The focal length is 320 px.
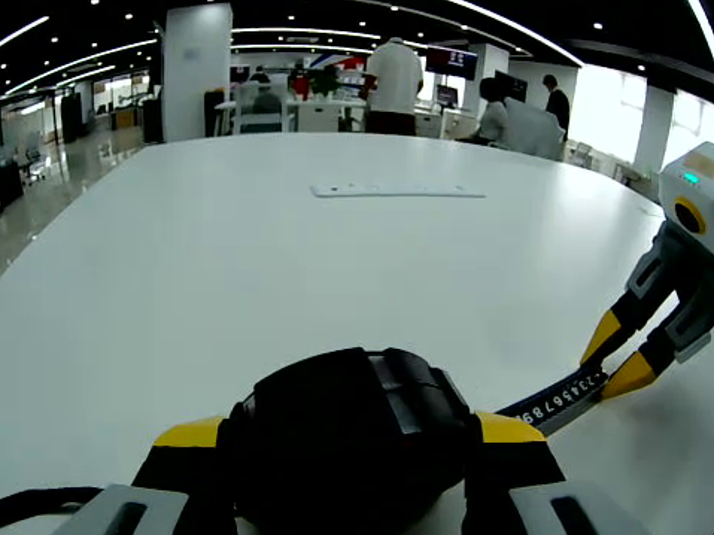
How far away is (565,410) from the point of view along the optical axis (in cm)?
14.5

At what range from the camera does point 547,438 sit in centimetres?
14.1

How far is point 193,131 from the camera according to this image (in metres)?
4.248

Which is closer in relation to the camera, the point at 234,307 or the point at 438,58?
the point at 234,307

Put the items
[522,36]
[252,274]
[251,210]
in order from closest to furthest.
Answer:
[252,274] → [251,210] → [522,36]

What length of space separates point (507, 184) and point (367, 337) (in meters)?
0.521

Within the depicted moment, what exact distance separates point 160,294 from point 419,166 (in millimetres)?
532

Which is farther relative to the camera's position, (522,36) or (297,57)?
(297,57)

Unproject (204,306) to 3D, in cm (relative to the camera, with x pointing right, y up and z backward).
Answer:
(-11.8, -3.0, -22.5)

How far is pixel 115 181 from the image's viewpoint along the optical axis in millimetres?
505

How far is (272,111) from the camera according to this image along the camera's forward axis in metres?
2.587

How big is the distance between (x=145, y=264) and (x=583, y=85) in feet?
22.988

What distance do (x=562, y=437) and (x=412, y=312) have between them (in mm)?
142

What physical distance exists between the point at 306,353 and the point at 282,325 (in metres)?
0.032

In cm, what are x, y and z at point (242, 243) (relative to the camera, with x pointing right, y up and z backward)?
(-11.7, 2.4, -30.7)

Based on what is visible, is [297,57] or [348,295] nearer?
[348,295]

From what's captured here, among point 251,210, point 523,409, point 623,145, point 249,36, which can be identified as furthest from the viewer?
point 249,36

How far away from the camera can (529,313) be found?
237mm

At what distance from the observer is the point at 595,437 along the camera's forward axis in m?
0.135

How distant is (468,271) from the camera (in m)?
0.287

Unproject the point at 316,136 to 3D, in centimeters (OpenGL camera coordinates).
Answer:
(-11.4, 36.6, -83.0)

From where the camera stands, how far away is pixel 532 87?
520.5 centimetres

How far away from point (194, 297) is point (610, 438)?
1.053 feet
